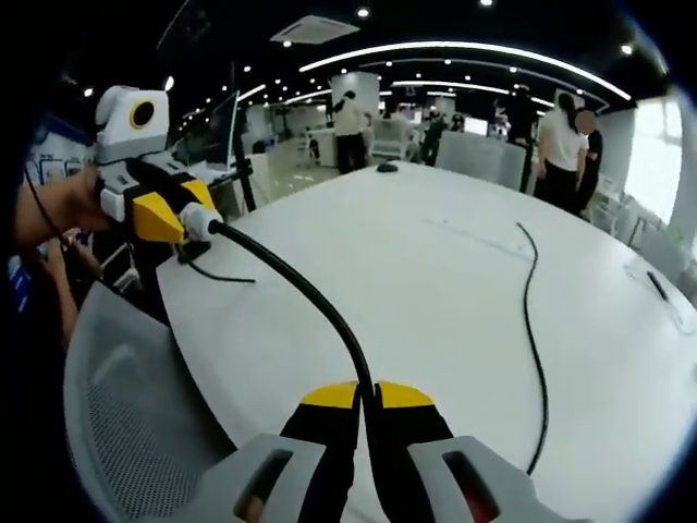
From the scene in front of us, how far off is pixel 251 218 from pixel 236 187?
135.9 cm

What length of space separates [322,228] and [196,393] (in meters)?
0.425

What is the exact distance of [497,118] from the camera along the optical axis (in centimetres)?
230.4

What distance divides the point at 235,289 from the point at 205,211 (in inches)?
11.65

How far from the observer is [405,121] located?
2.521 metres

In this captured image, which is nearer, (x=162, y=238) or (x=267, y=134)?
(x=162, y=238)

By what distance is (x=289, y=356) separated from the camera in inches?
10.32

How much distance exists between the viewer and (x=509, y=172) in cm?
84.6

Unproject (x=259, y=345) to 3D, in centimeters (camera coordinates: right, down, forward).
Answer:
(-13.1, 9.9, 27.3)

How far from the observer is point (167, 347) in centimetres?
25.2

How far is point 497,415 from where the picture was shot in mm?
183

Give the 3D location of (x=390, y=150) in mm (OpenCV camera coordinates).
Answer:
(421, -1599, 2766)

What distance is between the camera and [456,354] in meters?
0.256

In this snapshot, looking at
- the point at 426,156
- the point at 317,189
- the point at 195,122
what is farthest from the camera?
the point at 195,122

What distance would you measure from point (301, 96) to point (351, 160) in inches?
121.81

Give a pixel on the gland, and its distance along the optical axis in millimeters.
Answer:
(198, 221), 103 millimeters

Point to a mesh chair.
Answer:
(132, 414)

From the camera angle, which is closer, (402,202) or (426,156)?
(402,202)

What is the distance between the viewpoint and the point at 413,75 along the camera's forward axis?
398.7 centimetres

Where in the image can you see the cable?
(320,302)
